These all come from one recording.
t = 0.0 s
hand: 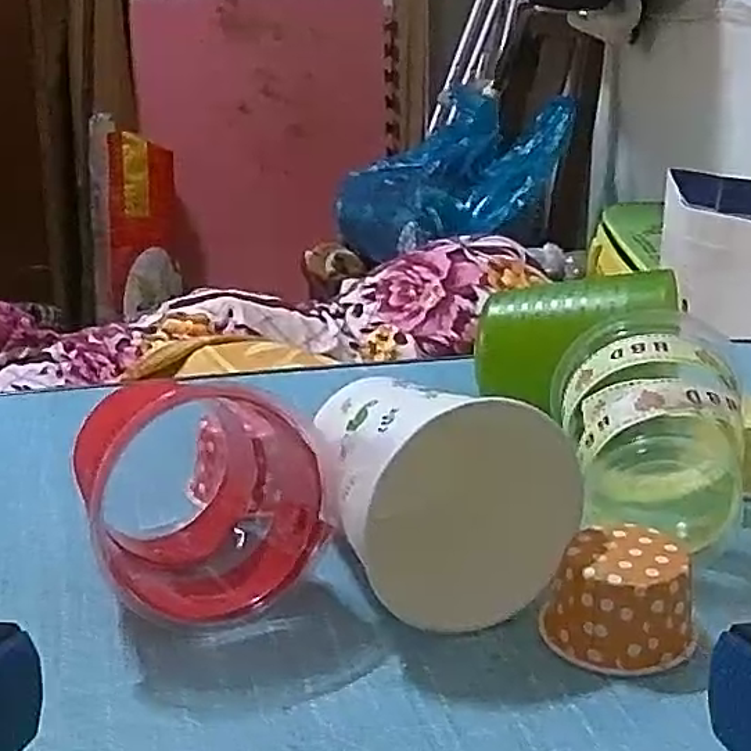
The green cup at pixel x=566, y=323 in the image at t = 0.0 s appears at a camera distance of 422 mm.
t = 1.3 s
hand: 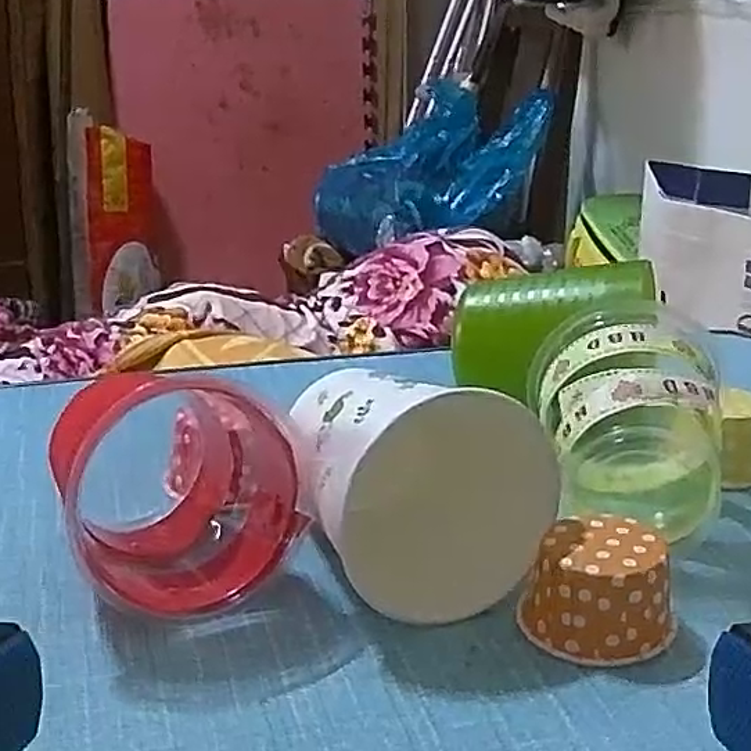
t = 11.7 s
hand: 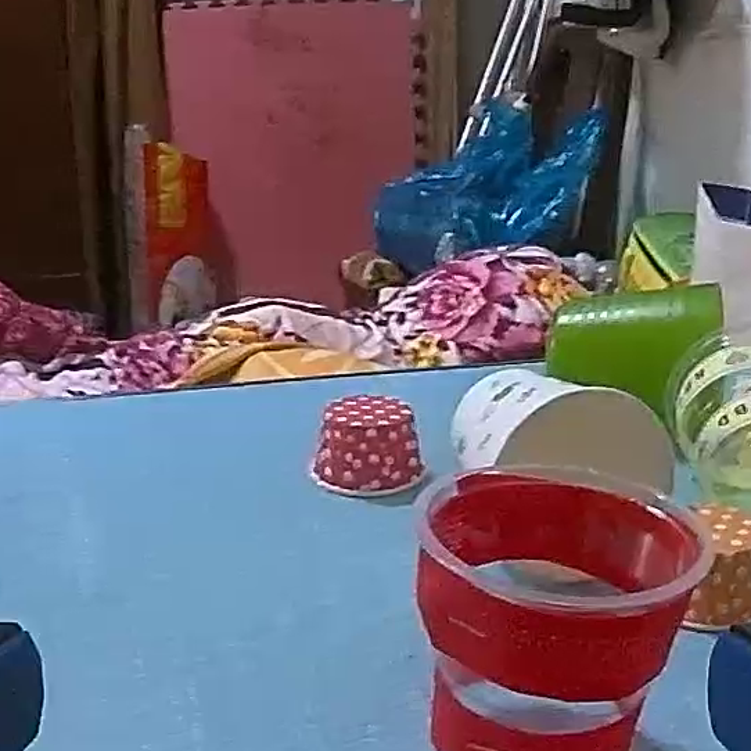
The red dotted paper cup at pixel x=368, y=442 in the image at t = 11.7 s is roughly 45 mm across.
